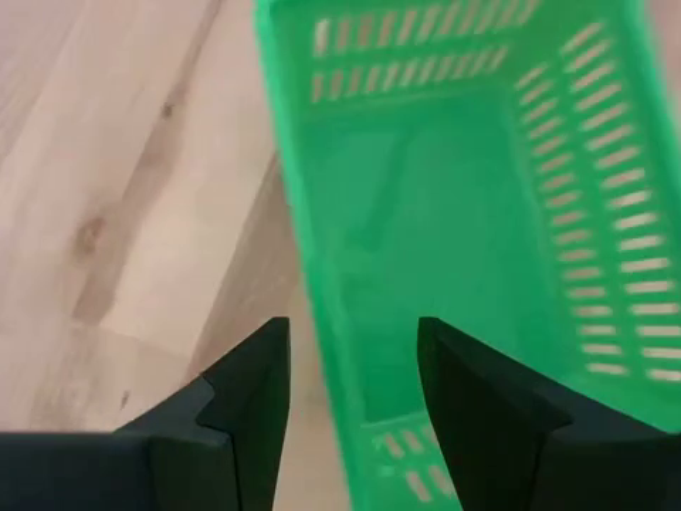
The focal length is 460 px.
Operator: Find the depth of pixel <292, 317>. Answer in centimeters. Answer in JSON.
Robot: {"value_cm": 18.8}
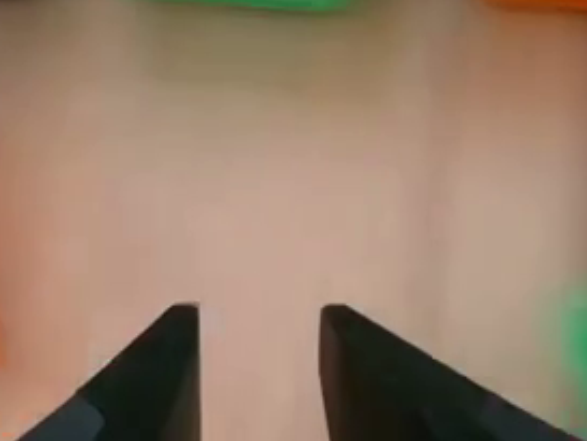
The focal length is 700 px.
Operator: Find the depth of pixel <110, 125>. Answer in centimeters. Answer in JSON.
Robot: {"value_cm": 27.4}
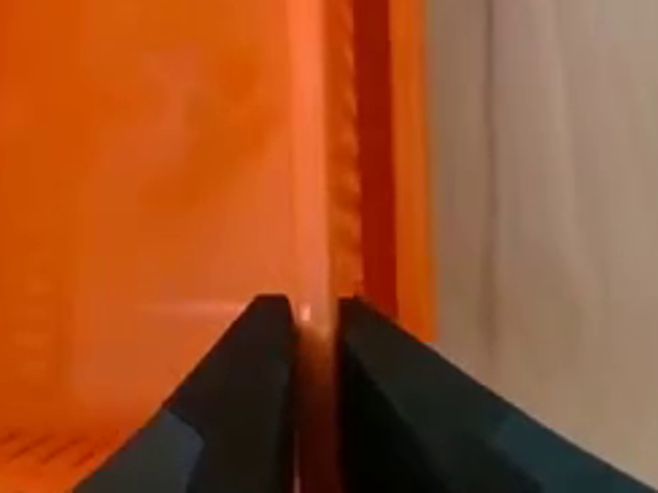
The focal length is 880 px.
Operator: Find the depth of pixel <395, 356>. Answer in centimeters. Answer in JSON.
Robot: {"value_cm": 8.8}
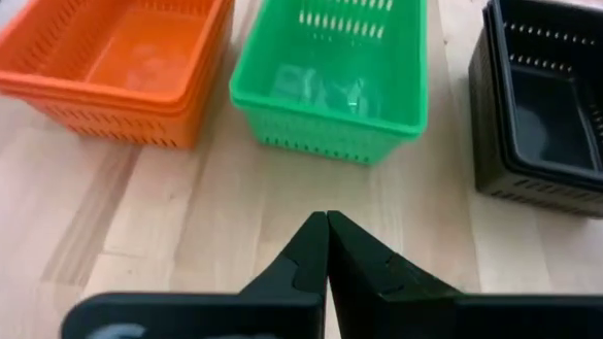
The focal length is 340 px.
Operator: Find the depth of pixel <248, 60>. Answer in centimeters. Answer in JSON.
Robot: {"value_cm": 20.1}
